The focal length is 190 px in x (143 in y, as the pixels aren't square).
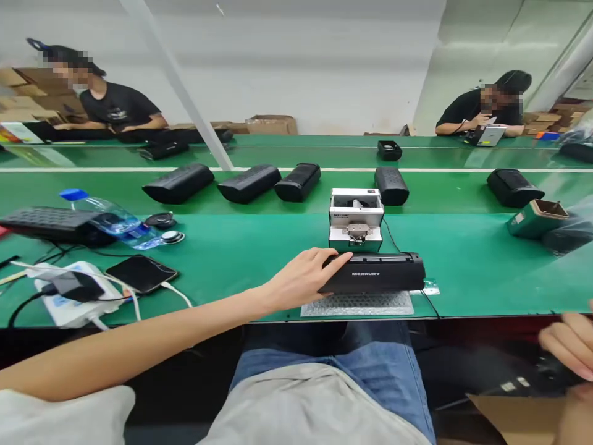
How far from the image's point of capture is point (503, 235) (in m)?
0.454

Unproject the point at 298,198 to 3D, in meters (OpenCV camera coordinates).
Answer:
(0.014, -0.112, 0.702)

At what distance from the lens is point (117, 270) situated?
0.593 meters

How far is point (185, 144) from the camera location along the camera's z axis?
1.415m

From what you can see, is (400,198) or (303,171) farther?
(303,171)

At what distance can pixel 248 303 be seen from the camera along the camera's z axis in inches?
12.74

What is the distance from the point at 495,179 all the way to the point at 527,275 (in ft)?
1.746

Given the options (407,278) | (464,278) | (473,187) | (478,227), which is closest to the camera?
(407,278)

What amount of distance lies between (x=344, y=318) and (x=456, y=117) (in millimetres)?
1977

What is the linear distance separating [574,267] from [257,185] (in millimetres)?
991

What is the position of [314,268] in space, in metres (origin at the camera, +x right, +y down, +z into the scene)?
(0.033, 0.105, 0.340)

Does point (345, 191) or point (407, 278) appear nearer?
point (407, 278)

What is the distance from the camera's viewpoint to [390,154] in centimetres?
95.4

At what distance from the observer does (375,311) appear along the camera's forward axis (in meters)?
0.361

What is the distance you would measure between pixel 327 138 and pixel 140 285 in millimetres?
1343

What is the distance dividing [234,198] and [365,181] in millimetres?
524

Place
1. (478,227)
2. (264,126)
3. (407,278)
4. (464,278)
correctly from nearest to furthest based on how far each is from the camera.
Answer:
(407,278)
(464,278)
(478,227)
(264,126)

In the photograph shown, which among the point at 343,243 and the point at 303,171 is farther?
the point at 303,171

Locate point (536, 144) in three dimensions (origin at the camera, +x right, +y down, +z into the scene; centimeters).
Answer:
(194.5, -86.1, 113.9)

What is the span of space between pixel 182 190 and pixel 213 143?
0.314 m

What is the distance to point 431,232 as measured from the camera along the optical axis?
50.3 cm

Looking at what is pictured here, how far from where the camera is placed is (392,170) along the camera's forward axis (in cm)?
66.7

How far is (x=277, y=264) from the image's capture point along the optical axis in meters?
0.511
